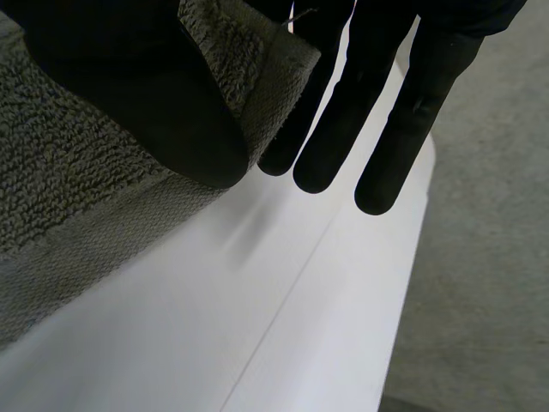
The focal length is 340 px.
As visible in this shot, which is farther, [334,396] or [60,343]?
[334,396]

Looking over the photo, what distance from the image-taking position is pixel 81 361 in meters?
0.128

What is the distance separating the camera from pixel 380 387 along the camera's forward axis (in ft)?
0.882

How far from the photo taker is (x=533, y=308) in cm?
69.4

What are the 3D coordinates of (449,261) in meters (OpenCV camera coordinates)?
(0.386, 0.126, 0.727)

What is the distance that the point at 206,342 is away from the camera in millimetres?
168

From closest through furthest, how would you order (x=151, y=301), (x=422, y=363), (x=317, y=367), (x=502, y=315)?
(x=151, y=301) < (x=317, y=367) < (x=502, y=315) < (x=422, y=363)

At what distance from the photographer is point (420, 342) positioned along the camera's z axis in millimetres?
905

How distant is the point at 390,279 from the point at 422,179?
21.9 cm

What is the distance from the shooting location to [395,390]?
1.082 m

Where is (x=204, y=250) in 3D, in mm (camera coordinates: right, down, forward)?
(-36, 25, 182)

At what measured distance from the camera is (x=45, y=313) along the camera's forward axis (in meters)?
0.122

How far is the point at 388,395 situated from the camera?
112.2 centimetres

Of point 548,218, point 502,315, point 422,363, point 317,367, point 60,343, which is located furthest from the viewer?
point 422,363

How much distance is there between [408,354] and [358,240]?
83.0cm

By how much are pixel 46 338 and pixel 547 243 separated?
764mm

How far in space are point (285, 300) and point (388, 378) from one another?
3.467 feet

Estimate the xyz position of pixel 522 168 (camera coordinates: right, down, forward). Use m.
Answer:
(0.424, -0.058, 0.564)

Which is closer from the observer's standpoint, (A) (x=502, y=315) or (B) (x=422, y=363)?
(A) (x=502, y=315)

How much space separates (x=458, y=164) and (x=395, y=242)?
343 millimetres

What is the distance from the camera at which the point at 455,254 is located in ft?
2.334

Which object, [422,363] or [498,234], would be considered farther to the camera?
[422,363]
